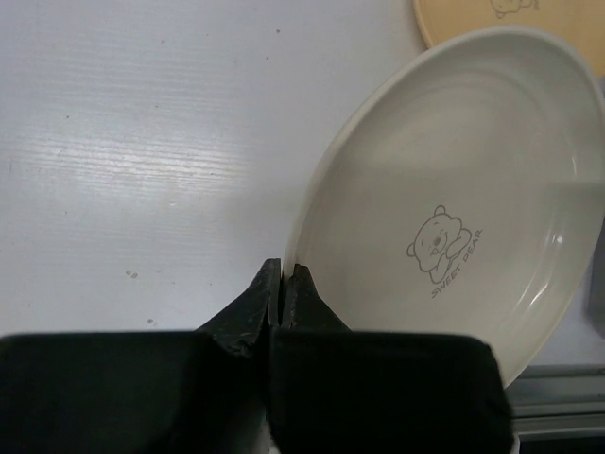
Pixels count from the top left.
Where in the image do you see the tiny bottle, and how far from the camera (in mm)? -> I can't see the tiny bottle here.
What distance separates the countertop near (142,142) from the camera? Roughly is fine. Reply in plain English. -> Roughly 282mm from the viewpoint.
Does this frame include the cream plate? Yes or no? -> Yes
